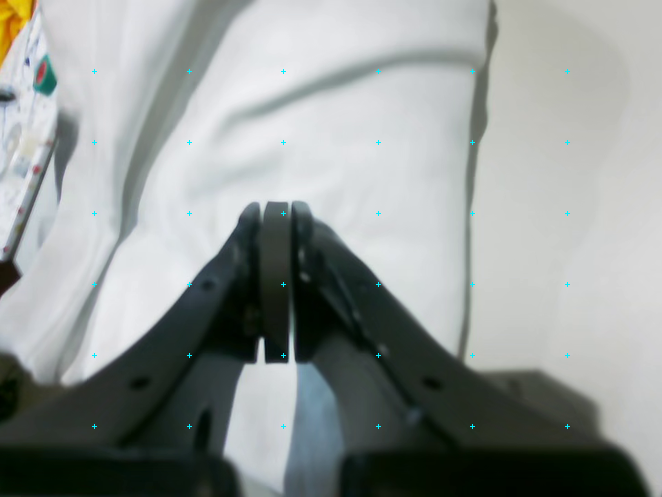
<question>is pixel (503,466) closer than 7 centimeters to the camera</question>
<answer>yep</answer>
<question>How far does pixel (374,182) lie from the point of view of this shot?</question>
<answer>18.0 centimeters</answer>
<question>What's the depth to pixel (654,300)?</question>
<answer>12.5 centimeters</answer>
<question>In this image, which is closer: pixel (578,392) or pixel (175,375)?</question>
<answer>pixel (175,375)</answer>
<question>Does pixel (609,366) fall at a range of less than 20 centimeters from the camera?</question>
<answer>yep</answer>
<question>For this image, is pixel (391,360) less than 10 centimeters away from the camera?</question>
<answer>yep</answer>
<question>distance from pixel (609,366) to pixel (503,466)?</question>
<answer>11.5 centimeters</answer>
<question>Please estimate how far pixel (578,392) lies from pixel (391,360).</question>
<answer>10.2 centimeters</answer>
